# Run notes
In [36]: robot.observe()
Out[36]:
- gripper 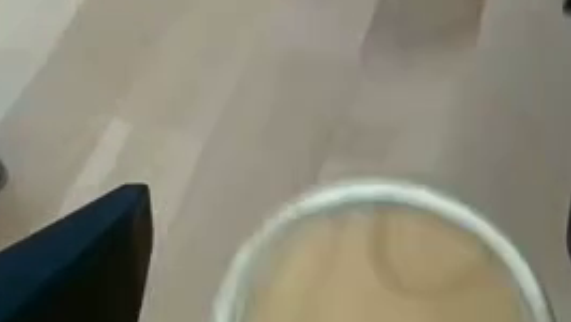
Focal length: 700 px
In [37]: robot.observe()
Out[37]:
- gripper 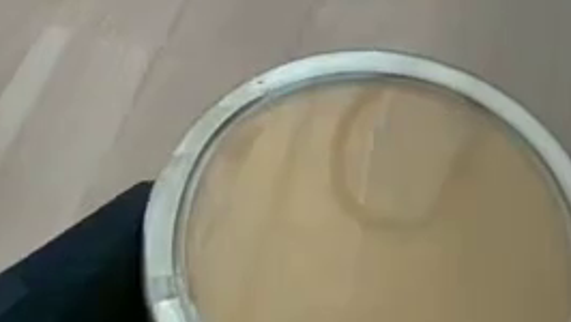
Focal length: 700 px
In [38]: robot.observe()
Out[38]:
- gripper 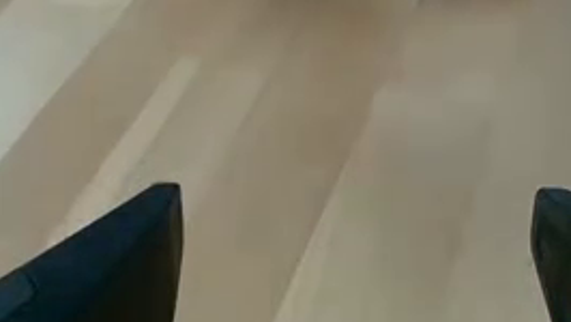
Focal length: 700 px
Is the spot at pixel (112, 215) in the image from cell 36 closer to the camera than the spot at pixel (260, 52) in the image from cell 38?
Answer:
Yes
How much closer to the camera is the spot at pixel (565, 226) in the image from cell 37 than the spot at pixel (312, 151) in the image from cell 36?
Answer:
189 mm
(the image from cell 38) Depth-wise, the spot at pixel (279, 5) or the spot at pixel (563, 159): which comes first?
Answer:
The spot at pixel (563, 159)
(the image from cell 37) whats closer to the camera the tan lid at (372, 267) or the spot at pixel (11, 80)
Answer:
The tan lid at (372, 267)
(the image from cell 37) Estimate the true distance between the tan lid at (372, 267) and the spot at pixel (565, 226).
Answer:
Approximately 25 mm
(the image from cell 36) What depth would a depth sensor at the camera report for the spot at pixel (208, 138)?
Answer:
Approximately 284 mm
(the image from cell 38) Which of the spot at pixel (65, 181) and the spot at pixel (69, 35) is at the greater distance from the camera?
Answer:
The spot at pixel (69, 35)
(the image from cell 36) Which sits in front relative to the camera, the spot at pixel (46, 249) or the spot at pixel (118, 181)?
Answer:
The spot at pixel (46, 249)
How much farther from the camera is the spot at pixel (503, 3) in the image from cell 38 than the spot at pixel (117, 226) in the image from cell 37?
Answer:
211 mm
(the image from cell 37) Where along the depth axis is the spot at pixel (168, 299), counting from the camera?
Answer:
Approximately 83 mm
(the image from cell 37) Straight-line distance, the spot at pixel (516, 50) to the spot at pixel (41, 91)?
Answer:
Approximately 165 mm
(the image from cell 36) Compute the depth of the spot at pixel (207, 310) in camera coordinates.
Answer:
Approximately 243 mm
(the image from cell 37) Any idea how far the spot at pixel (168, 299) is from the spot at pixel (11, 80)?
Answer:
Approximately 184 mm
